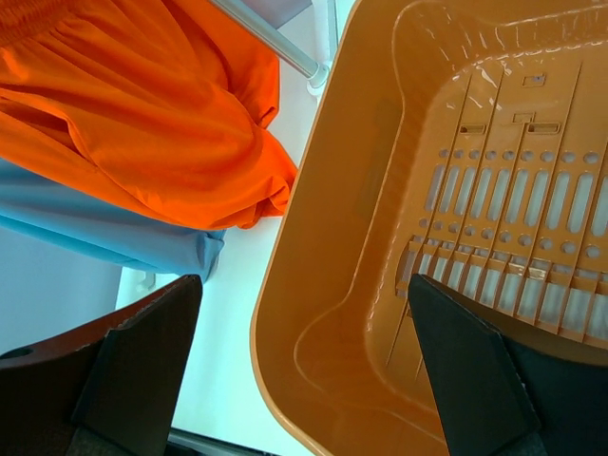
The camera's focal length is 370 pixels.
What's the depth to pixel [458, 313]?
That's 10.2 centimeters.
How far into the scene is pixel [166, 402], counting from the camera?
Its depth is about 11.4 centimeters.
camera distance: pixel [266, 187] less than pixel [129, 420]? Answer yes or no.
no
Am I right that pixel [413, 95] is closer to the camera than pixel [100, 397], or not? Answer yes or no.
no
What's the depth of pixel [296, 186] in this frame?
Estimated at 30.3 centimeters.
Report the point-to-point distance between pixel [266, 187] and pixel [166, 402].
roughly 42.2 centimeters
